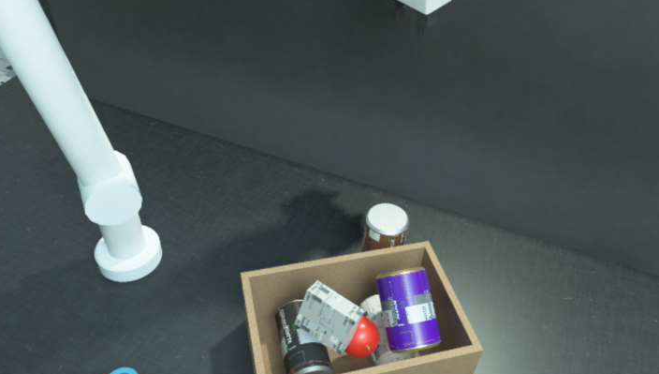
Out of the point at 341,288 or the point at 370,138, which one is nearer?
the point at 341,288

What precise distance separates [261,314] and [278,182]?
33.9cm

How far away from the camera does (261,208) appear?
3.571 ft

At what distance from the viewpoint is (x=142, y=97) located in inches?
59.94

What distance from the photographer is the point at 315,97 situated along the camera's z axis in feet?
4.200

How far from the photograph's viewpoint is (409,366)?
71.6cm

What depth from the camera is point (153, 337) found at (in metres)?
0.870

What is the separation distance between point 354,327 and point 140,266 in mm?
402

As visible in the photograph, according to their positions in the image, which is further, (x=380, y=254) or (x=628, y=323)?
(x=628, y=323)

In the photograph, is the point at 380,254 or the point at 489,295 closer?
the point at 380,254

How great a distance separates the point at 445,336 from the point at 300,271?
0.243 metres

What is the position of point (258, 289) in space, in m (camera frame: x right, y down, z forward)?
(-0.107, 0.155, 0.838)

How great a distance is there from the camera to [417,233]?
1.053 metres

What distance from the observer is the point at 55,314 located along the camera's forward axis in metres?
0.895

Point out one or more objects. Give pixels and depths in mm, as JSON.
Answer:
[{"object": "box", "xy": [329, 317], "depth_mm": 752}, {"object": "can", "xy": [300, 348], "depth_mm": 789}]

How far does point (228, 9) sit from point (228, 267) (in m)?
0.594

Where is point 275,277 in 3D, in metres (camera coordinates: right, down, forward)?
(-0.081, 0.137, 0.830)

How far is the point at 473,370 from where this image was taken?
2.533 ft
